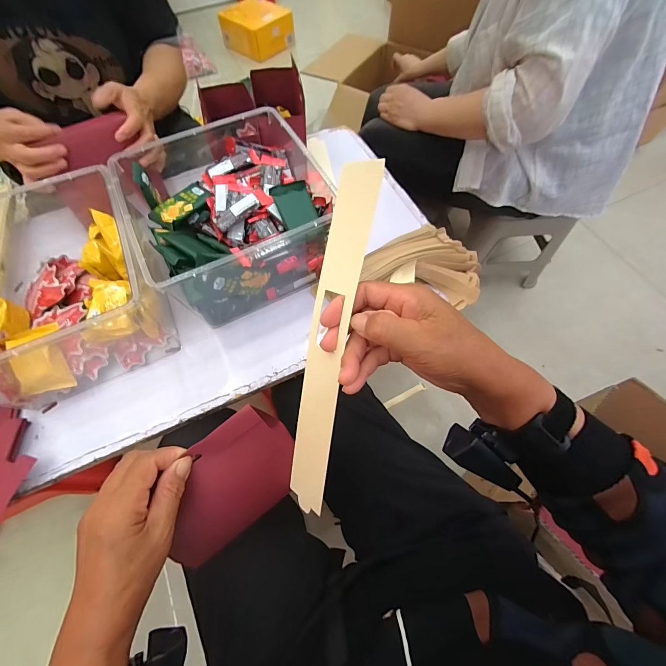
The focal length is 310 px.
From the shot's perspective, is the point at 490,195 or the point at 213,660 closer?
the point at 213,660

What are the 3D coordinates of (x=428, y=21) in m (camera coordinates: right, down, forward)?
(0.327, -1.066, 1.068)

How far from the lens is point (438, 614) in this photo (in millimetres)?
326

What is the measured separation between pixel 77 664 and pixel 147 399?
0.878ft

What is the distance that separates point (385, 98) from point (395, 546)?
0.823 m

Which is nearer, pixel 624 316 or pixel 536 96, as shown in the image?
pixel 536 96

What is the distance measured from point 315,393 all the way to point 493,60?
2.245 feet

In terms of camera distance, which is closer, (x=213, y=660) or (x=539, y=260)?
(x=213, y=660)

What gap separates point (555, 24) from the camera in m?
0.443

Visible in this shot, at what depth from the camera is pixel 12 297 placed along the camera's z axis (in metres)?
0.509

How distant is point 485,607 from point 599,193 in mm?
831

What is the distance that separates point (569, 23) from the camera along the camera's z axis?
0.436 meters

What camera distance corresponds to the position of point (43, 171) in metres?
0.481

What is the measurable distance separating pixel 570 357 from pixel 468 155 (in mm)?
697

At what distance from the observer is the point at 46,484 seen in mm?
398

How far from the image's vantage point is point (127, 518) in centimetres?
24.7

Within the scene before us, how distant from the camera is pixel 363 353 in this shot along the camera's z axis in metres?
0.271

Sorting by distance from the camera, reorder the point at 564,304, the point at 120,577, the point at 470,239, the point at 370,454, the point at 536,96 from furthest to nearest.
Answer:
the point at 564,304 > the point at 470,239 > the point at 536,96 > the point at 370,454 > the point at 120,577

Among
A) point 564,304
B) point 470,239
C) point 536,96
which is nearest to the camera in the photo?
point 536,96

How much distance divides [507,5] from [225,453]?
78.8 centimetres

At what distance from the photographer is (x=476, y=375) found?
0.769 ft

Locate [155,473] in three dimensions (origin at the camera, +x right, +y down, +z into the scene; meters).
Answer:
(-0.159, 0.125, 0.279)

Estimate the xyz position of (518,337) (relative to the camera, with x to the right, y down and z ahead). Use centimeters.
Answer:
(60.2, 1.4, 101.6)
